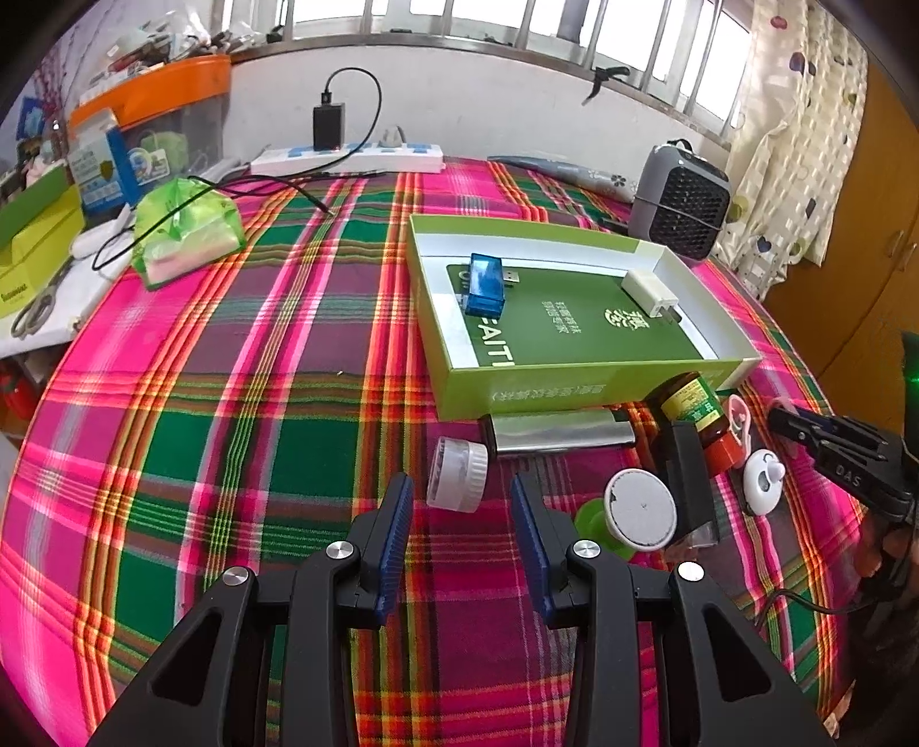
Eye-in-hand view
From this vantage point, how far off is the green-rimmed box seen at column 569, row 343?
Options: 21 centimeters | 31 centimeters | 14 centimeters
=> 21 centimeters
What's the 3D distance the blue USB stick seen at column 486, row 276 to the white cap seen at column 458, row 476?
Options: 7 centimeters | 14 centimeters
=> 14 centimeters
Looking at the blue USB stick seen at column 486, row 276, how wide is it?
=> 2 centimeters
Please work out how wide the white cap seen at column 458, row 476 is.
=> 2 centimeters
